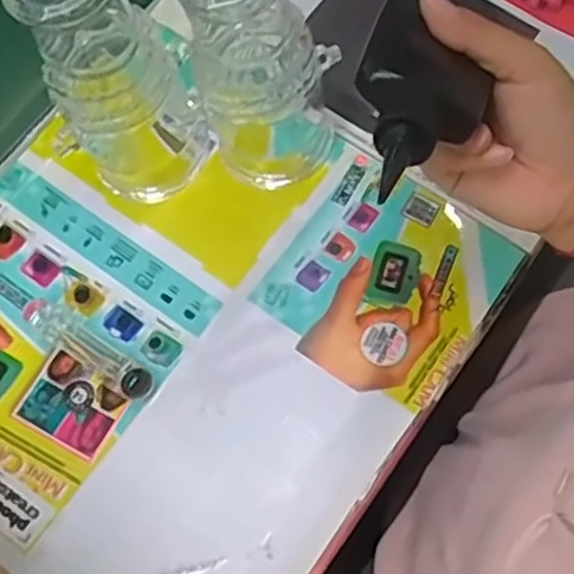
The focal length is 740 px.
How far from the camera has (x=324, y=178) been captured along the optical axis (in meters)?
0.51

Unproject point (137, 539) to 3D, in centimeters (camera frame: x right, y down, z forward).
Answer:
(-8.6, 14.8, 44.1)

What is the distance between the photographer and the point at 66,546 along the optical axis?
0.44 meters

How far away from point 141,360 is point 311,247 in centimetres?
13.2

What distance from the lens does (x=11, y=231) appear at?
518 mm

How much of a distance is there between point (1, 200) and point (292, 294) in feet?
0.69

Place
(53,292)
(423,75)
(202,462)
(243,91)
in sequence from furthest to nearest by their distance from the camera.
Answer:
(53,292) > (202,462) > (243,91) > (423,75)

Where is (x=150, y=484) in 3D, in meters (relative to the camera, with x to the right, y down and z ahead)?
(-0.080, 0.118, 0.449)

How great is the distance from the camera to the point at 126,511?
0.45 m

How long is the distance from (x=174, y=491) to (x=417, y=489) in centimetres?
18.4

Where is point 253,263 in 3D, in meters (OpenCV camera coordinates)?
(-0.021, -0.015, 0.492)

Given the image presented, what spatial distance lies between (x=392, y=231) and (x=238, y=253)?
0.10 meters

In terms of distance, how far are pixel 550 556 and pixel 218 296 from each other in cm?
26.2

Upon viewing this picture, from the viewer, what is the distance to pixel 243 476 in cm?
45.0

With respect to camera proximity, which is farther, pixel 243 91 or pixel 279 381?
pixel 279 381

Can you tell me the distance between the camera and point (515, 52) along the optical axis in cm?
31.7

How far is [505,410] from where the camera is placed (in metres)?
0.53

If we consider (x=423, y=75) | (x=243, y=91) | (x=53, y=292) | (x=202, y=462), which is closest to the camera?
(x=423, y=75)

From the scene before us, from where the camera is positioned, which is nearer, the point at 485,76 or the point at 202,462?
the point at 485,76

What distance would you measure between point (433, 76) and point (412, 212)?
185 millimetres

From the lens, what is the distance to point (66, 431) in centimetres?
47.3

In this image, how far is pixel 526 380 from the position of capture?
1.815 feet
